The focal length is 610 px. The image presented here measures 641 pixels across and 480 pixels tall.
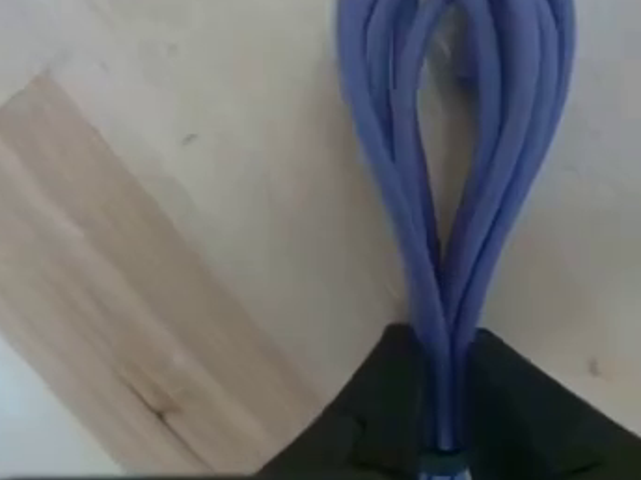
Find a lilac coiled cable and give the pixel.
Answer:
[448,118]

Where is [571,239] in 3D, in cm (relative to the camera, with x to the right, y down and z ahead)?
(4.4, 0.0, 10.2)

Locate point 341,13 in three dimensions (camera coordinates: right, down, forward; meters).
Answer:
(0.003, -0.034, 0.091)

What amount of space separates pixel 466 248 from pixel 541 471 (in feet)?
0.132

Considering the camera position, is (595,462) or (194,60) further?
(194,60)

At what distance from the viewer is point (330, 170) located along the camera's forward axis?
0.103 metres

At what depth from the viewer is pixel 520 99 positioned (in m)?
0.087

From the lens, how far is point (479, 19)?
3.41 inches

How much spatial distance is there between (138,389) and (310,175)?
52 mm

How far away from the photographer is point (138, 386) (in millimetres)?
116

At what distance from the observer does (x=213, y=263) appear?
0.356ft

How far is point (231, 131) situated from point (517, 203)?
4.8 centimetres

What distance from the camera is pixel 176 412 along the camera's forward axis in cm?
11.7

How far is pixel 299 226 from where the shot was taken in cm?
10.5

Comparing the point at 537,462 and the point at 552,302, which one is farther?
the point at 552,302

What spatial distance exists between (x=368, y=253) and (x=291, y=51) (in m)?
0.036

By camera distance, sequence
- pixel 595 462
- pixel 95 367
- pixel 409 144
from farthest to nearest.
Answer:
pixel 95 367, pixel 409 144, pixel 595 462

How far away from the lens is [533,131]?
0.090 meters
